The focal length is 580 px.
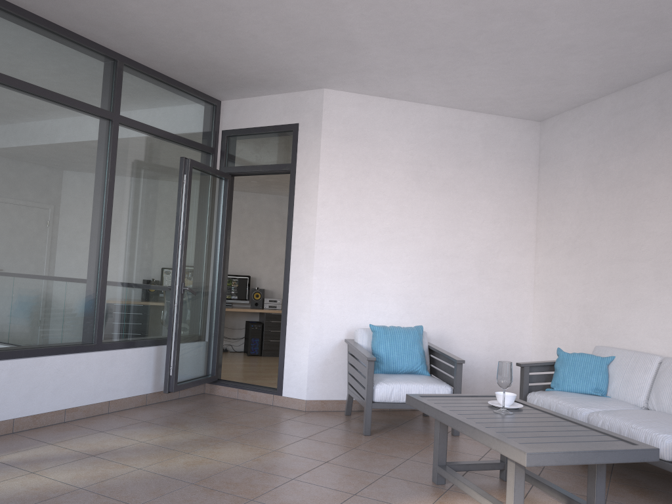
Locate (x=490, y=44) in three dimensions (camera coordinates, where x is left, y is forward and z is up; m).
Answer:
(-1.10, 4.15, 1.48)

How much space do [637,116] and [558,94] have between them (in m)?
0.68

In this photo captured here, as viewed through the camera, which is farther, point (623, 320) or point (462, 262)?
point (462, 262)

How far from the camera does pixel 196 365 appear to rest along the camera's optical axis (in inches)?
210

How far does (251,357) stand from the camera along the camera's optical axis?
9101 mm

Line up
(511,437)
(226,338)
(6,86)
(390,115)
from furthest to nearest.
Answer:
(226,338), (390,115), (6,86), (511,437)

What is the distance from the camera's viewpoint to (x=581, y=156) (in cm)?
531

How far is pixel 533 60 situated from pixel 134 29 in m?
2.96

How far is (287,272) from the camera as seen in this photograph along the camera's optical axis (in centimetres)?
533

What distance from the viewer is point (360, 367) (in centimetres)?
467

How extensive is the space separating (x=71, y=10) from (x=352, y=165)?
2.53 metres

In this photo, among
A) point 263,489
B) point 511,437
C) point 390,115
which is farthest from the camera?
point 390,115

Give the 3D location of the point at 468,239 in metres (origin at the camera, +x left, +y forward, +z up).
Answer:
(-1.29, 5.65, 0.12)

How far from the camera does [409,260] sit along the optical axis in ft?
17.9

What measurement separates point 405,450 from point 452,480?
0.88m

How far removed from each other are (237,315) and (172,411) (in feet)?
16.2

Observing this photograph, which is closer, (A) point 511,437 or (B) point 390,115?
(A) point 511,437

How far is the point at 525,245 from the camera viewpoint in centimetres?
583

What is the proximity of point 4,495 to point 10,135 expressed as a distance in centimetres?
234

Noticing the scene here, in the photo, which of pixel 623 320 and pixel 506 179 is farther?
pixel 506 179

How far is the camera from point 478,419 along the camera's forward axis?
307 centimetres

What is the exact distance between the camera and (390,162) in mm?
5444

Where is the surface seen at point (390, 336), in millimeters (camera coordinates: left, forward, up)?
(-458, 4927, -714)
